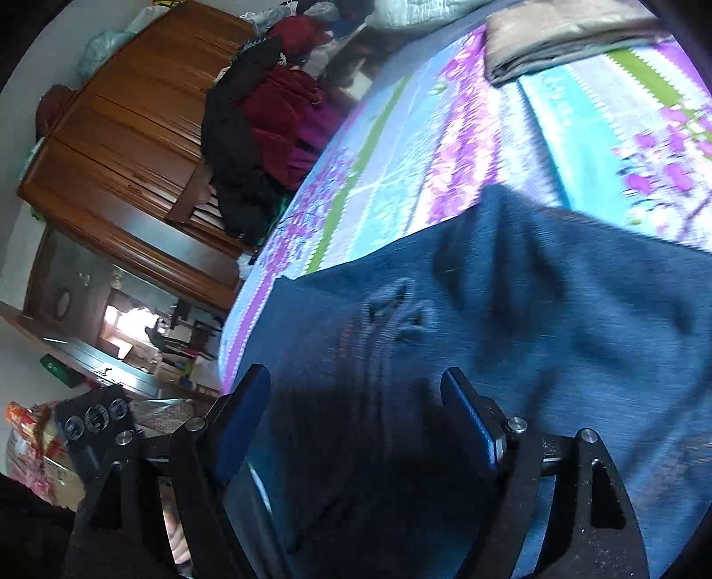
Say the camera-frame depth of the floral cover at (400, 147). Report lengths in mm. I'd say 322 millimetres.
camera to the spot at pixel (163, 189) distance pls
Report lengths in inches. About 47.9 inches.
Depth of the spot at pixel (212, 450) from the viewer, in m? It's roughly 0.063 metres from the lens.
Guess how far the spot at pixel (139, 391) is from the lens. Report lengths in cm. I'd estimate 124.0 centimetres.
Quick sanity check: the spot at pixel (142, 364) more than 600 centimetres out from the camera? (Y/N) N
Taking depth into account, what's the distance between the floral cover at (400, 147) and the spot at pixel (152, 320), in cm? Estimated: 501.1 centimetres.
